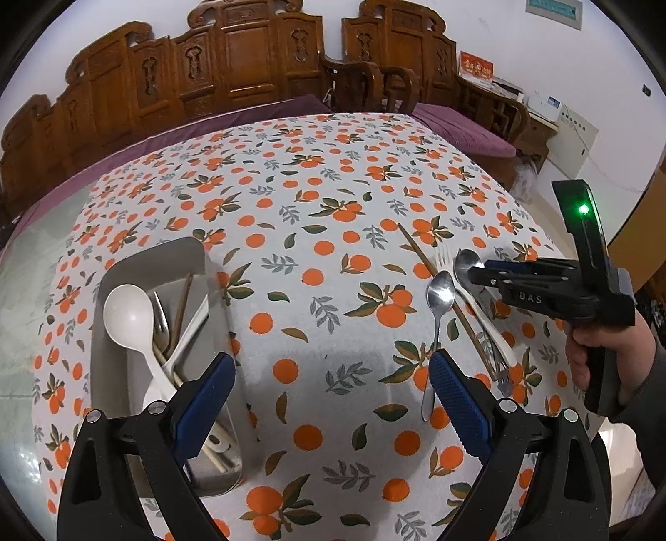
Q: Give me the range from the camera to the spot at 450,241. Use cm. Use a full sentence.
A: The camera is separated from the spot at 450,241 by 29.2 centimetres.
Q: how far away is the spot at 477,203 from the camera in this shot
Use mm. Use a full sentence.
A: The camera sees the spot at 477,203 at a depth of 349 millimetres.
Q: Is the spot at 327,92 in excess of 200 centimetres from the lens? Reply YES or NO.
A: NO
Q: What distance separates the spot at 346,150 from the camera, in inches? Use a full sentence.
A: In this image, the depth of the spot at 346,150 is roughly 16.3 inches.
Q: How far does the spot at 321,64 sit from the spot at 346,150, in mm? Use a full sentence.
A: The direct distance between the spot at 346,150 and the spot at 321,64 works out to 870 millimetres.
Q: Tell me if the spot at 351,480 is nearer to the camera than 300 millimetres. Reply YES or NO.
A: YES
